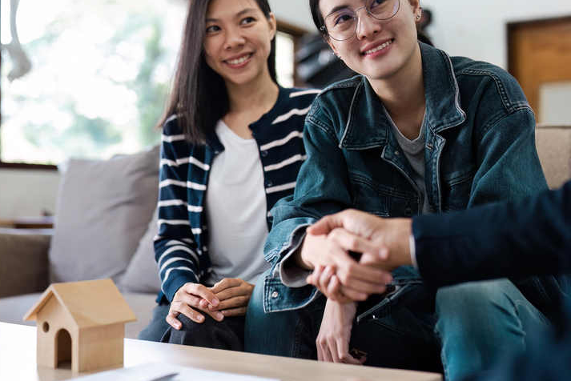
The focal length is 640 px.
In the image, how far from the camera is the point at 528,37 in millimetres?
5529

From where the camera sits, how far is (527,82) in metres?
5.54

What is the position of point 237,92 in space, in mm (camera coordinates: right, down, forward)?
(-131, -268, 1754)

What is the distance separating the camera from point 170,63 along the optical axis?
4568 mm

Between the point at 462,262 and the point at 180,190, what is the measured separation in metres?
1.06

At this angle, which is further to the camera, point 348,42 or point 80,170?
point 80,170

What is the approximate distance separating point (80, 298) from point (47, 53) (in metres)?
3.26

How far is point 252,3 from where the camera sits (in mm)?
1700

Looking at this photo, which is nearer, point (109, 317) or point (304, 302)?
point (109, 317)

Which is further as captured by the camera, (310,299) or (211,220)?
(211,220)

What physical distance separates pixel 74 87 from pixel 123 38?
55 centimetres

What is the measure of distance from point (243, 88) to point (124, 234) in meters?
0.69

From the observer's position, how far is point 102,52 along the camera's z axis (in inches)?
164

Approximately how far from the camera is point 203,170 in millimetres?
1639

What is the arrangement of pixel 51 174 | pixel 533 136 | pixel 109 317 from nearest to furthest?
pixel 109 317 → pixel 533 136 → pixel 51 174

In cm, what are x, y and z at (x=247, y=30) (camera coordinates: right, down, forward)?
(-10, -42, 167)

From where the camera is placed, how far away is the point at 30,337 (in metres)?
1.08

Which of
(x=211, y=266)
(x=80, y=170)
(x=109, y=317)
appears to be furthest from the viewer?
(x=80, y=170)

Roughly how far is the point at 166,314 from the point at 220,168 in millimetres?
419

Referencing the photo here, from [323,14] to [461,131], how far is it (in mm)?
396

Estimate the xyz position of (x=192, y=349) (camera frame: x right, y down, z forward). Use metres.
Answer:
(-0.13, 0.23, 0.95)

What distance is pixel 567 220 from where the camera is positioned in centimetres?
70

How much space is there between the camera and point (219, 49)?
1671mm
